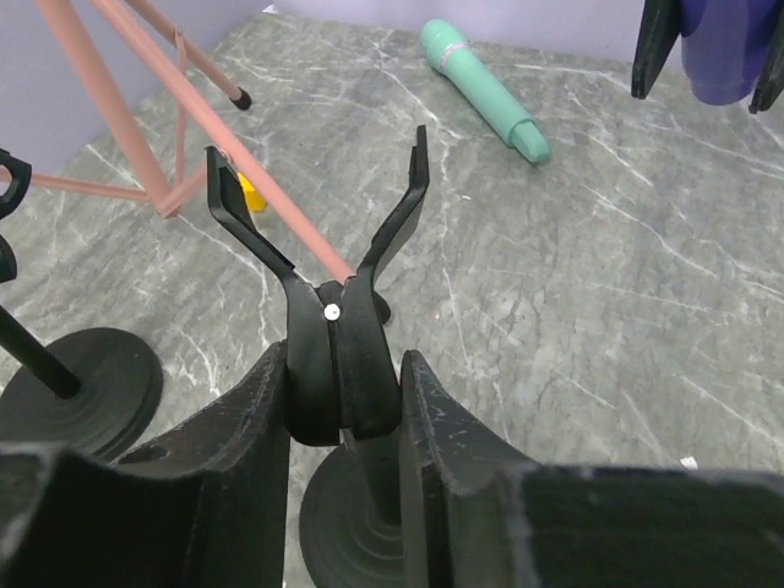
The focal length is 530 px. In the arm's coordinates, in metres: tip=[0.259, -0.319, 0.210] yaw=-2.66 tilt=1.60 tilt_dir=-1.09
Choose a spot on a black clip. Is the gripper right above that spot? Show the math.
Black clip: pixel (342, 379)
Going straight down, the gripper lands at: (353, 359)
Gap right in the picture ≈ 0.000 m
Gap up in the picture ≈ -0.017 m
Picture right, in the arm's axes = (cos(yaw), sin(yaw)) = (cos(-2.66), sin(-2.66)) = (-0.886, -0.463)
Picture up, in the arm's axes = (-sin(yaw), cos(yaw)) = (0.463, -0.886)
Move = gap right * picture right + gap up * picture up = 0.000 * (-0.886, -0.463) + (-0.017) * (0.463, -0.886) = (-0.008, 0.015) m
Target = tip + move = (0.259, -0.319) + (-0.008, 0.015) = (0.251, -0.304) m
Distance to move = sqrt((-0.008)^2 + 0.015^2) = 0.017 m
Lined up (within 0.02 m)? 0.017 < 0.02, so yes
